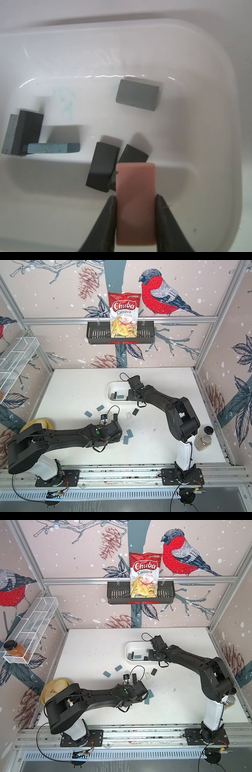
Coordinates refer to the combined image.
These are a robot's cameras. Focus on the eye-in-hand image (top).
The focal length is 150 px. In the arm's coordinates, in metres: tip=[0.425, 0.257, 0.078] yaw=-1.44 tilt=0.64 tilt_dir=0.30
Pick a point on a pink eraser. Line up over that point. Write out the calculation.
Pink eraser: at (135, 182)
Going straight down, the gripper lands at: (135, 203)
Offset right in the picture ≈ 0.002 m
Offset up in the picture ≈ 0.015 m
Picture right, in the arm's axes = (cos(yaw), sin(yaw)) = (cos(-1.44), sin(-1.44)) = (0.130, -0.991)
Picture up, in the arm's axes = (-sin(yaw), cos(yaw)) = (0.991, 0.130)
Move = offset right × picture right + offset up × picture up = 0.002 × (0.130, -0.991) + 0.015 × (0.991, 0.130) = (0.015, 0.000) m
New position = tip + move = (0.425, 0.257) + (0.015, 0.000) = (0.440, 0.257) m
Length of the move = √(0.015² + 0.000²) = 0.015 m
Lined up before the move (within 0.02 m)? 0.015 < 0.02, so yes
